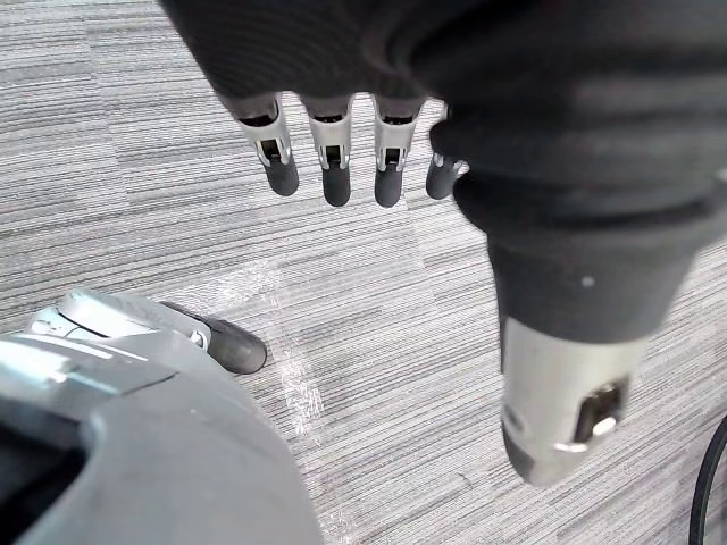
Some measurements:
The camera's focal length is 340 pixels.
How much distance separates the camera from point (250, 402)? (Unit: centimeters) 22.2
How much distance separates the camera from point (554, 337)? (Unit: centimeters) 6.3
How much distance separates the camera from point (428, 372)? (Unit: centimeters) 64.5
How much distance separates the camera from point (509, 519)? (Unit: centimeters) 68.8
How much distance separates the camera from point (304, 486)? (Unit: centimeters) 19.0
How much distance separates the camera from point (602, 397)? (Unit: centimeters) 6.8
